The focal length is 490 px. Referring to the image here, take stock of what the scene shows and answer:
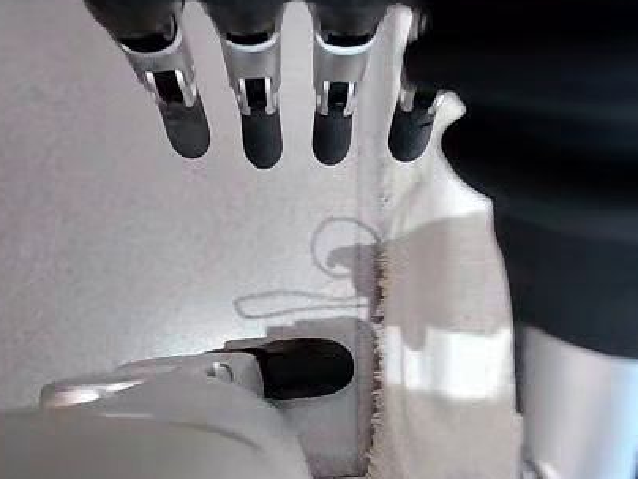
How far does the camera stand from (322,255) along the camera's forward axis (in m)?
0.61

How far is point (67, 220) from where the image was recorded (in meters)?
0.61

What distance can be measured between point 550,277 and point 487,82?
0.03 m

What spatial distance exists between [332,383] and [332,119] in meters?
0.41

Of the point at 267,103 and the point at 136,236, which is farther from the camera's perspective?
the point at 136,236

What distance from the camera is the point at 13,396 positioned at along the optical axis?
0.55m

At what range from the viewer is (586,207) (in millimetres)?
69

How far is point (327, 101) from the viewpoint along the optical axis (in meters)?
0.18

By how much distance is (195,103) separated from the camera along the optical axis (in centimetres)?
15.0

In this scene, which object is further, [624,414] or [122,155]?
[122,155]

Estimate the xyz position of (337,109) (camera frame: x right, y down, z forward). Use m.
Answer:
(0.006, -0.047, 0.190)

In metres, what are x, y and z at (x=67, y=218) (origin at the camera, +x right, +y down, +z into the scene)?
(-0.322, -0.027, 0.609)

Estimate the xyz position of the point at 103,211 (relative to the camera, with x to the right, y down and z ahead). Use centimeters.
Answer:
(-27.5, -3.7, 61.3)

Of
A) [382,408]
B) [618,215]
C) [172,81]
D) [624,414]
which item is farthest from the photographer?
[382,408]

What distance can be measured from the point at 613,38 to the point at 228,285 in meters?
0.57

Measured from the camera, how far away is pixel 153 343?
578 millimetres

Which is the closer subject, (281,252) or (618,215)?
(618,215)

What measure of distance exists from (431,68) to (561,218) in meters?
0.03

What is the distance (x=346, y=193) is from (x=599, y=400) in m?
0.55

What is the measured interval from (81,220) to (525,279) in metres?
0.62

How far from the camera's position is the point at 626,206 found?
0.219ft

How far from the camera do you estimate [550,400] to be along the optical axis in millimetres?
96

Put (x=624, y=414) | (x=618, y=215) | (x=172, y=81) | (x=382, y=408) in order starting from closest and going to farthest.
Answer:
(x=618, y=215) → (x=624, y=414) → (x=172, y=81) → (x=382, y=408)
